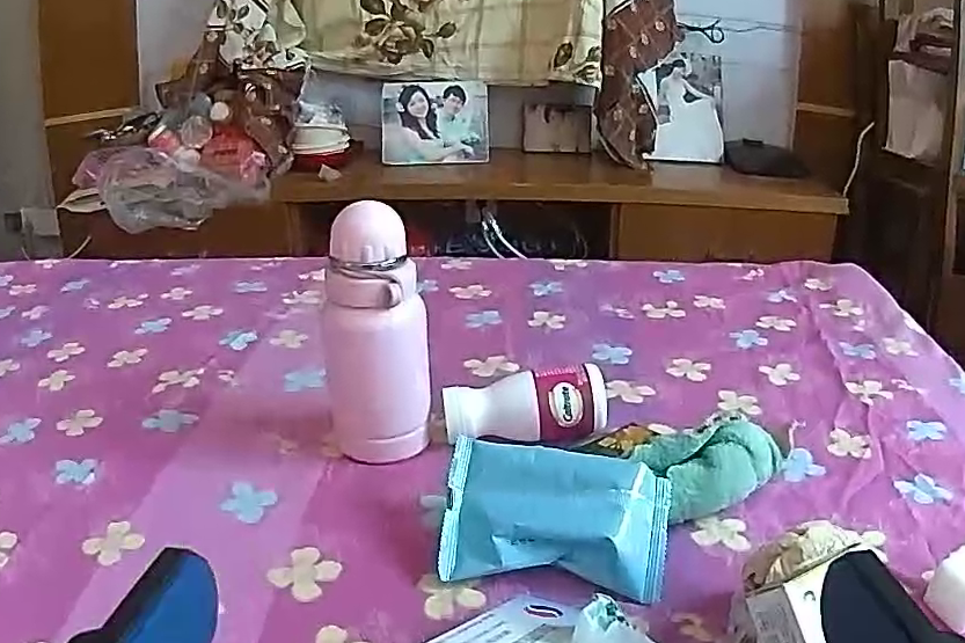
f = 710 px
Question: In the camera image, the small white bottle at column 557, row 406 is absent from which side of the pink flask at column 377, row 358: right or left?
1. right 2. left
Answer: 2

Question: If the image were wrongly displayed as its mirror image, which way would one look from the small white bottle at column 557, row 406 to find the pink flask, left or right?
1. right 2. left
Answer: 1

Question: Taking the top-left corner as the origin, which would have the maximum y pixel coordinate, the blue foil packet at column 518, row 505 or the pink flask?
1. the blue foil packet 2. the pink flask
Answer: 1

